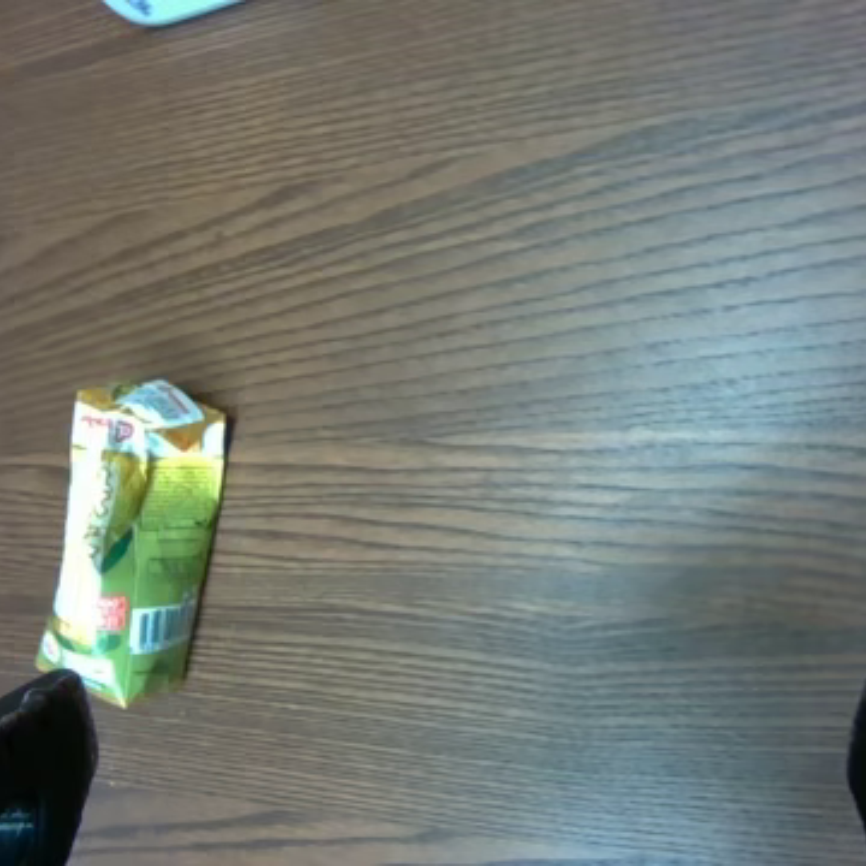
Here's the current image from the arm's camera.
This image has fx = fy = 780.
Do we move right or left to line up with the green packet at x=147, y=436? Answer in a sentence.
With respect to the fingers, the green packet at x=147, y=436 is located on the left.
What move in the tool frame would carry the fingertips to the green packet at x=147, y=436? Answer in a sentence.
Measured from the fingertips in the gripper's frame, the green packet at x=147, y=436 lies 139 mm left, 70 mm down and 229 mm forward.
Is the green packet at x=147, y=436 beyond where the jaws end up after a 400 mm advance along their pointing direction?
No.
